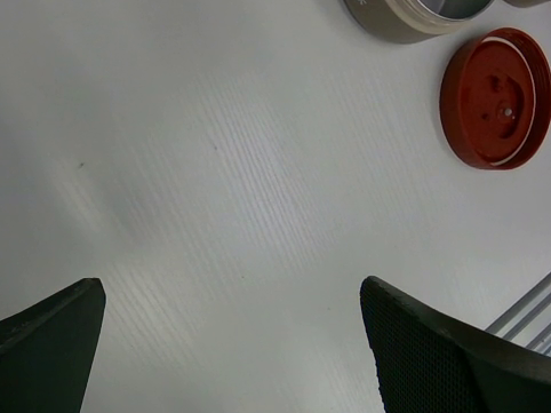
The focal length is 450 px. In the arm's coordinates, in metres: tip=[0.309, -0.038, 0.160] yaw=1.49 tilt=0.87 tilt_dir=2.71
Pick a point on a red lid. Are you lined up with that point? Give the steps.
Red lid: pixel (497, 81)
Where the gripper would land if lowered straight down: (146, 248)
Offset right in the image ≈ 0.307 m
Offset up in the image ≈ 0.130 m
Image right, in the arm's axes = (cos(yaw), sin(yaw)) = (cos(1.49), sin(1.49)) = (0.081, 0.997)
Image up, in the arm's axes = (-sin(yaw), cos(yaw)) = (-0.997, 0.081)
Move = offset right * image right + offset up * image up = 0.307 * (0.081, 0.997) + 0.130 * (-0.997, 0.081) = (-0.105, 0.317) m
Goal = tip + move = (0.309, -0.038) + (-0.105, 0.317) = (0.204, 0.279) m
Distance to move = sqrt((-0.105)^2 + 0.317^2) = 0.334 m
Lined up (within 0.02 m)? 0.334 >= 0.02, so no
